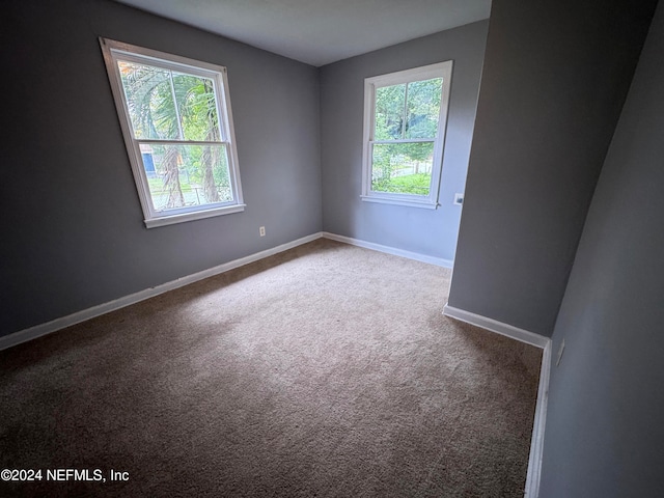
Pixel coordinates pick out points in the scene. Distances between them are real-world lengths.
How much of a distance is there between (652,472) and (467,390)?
4.05 ft

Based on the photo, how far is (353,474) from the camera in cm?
115

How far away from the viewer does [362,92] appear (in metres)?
3.35

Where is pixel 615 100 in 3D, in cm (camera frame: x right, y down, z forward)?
(149, -78, 140)

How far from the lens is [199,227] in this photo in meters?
2.87

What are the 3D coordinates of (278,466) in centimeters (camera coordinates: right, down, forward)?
(-24, 97, 118)

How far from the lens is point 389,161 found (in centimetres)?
343

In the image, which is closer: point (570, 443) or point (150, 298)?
point (570, 443)

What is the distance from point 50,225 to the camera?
200 centimetres

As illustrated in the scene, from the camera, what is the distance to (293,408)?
1.45m

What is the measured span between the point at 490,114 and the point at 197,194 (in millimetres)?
2718

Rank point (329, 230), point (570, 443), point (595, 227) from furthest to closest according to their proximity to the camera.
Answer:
point (329, 230)
point (595, 227)
point (570, 443)

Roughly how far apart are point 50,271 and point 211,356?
4.81ft

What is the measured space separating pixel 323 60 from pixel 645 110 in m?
3.32

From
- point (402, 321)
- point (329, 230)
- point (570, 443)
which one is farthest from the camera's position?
point (329, 230)

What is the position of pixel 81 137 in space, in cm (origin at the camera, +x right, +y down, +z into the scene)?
(-191, -85, 203)

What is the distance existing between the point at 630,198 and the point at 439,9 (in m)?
2.23

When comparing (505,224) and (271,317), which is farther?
(271,317)

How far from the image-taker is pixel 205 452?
1.24 meters

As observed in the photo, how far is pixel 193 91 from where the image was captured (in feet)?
8.60

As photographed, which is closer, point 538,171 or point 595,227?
point 595,227

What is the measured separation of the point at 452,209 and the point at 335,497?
9.20ft

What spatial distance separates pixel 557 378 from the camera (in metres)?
1.29
